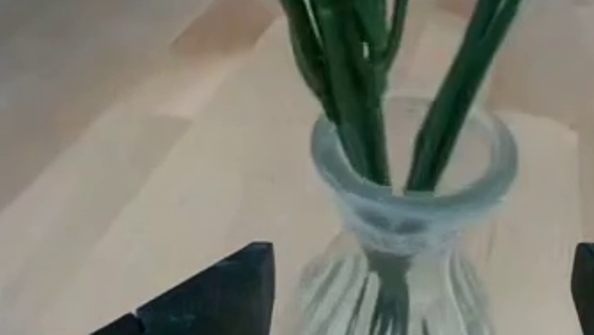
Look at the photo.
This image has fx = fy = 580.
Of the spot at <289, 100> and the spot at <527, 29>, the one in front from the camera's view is the spot at <289, 100>.
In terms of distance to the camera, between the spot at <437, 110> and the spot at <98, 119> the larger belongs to the spot at <98, 119>.
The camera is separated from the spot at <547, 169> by 0.26 metres.
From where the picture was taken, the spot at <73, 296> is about 0.22 metres away.
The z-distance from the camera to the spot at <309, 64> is 0.10 metres.
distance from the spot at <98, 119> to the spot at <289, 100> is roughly 0.10 metres
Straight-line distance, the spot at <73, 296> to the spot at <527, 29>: 0.31 metres.
